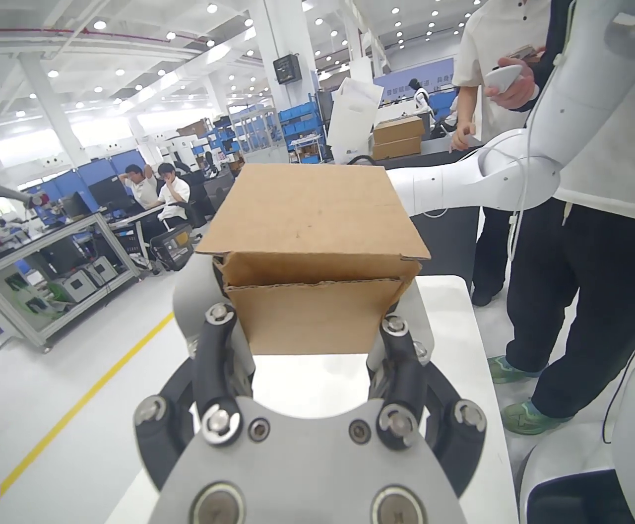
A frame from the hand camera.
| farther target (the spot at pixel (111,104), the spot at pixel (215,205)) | the spot at pixel (111,104) |
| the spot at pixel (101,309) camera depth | 2.53 metres |
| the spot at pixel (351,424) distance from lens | 0.06 metres |
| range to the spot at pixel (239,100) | 6.50 metres |
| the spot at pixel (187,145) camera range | 4.05 metres |
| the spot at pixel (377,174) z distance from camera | 0.13 metres |
